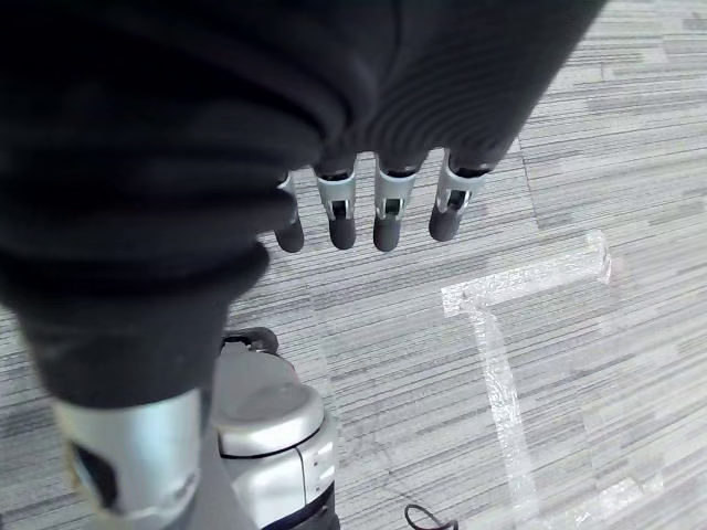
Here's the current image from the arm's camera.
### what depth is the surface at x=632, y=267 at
64.1 centimetres

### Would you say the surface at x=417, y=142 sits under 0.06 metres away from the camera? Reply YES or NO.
NO

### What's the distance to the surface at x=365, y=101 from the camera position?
6.4 centimetres

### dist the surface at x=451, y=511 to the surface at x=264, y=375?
52.2 centimetres

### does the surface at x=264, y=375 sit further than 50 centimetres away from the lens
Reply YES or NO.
NO

